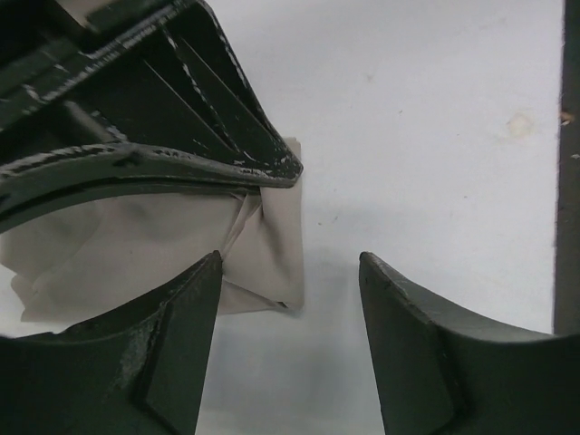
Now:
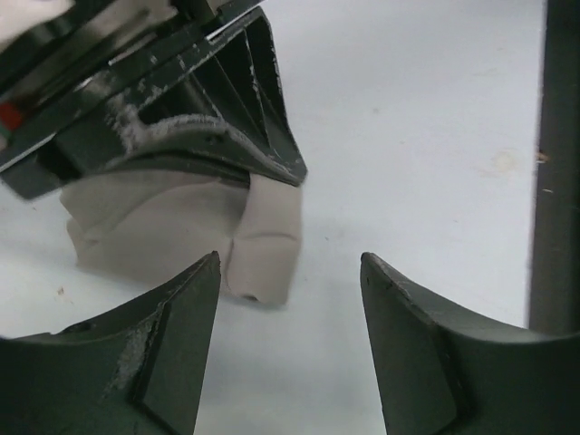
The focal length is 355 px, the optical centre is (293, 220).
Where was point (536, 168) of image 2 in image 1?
[558, 130]
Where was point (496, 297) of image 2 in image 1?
[515, 282]
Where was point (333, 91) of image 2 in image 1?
[321, 59]
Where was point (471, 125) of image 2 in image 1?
[480, 86]
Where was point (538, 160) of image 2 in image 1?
[561, 121]
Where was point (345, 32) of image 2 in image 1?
out of view
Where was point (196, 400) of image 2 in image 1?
on the gripper
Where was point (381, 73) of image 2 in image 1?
[373, 35]
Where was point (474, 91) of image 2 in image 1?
[482, 47]
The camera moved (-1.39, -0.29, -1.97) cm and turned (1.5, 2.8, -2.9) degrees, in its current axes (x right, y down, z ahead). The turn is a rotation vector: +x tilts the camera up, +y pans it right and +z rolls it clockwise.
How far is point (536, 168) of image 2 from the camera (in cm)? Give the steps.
Match in image 1: (558, 130)
Lens distortion: small
Corrected for the turn = (558, 130) rotated by (-1.5, -2.8, 2.9) degrees = (534, 155)
Disparity in y = 155 − 168 = -13 px
Pixels from centre = 155 − 220 = -65 px
Depth = (focal length × move down − pixels from centre × move ahead) / disparity = (355 × (-0.29) − (-65) × (-1.97)) / (-13) = (-102.95 − 128.05) / (-13) = -231 / (-13) = 17.8 cm
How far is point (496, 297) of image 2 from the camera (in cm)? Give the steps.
Match in image 1: (515, 282)
Lens distortion: small
Corrected for the turn = (515, 282) rotated by (-1.5, -2.8, 2.9) degrees = (489, 300)
Disparity in x = 489 − 496 = -7 px, too small to triangulate
Depth by eye ≈ 17.1 cm
